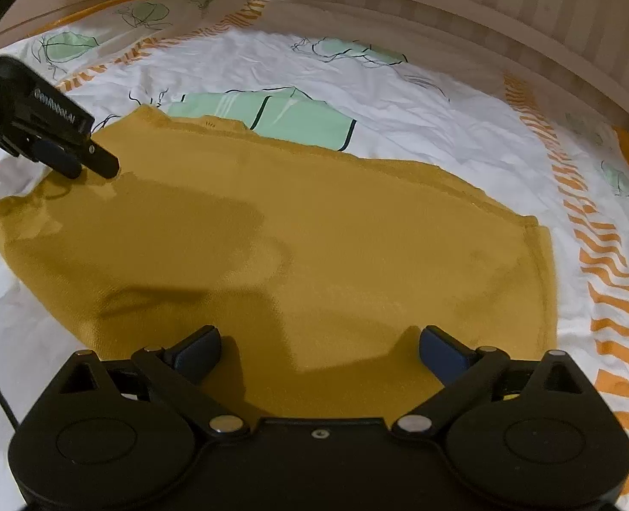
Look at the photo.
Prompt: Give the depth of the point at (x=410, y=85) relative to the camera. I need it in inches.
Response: 17.7 inches

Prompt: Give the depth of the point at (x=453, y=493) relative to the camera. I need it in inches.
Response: 1.5 inches

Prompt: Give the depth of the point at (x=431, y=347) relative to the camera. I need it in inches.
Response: 4.6 inches

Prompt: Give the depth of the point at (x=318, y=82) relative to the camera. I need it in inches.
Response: 16.6 inches

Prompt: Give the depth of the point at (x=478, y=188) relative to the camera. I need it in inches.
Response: 10.2 inches

